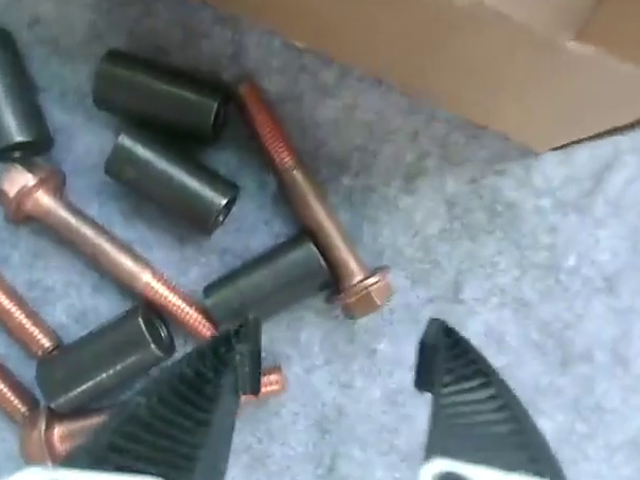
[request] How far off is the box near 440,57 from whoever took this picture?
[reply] 0.112 metres
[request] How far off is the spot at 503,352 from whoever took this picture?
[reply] 0.144 metres
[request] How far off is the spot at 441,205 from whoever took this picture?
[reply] 0.142 metres
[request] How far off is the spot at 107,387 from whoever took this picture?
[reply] 0.134 metres
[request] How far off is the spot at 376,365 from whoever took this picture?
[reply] 0.146 metres
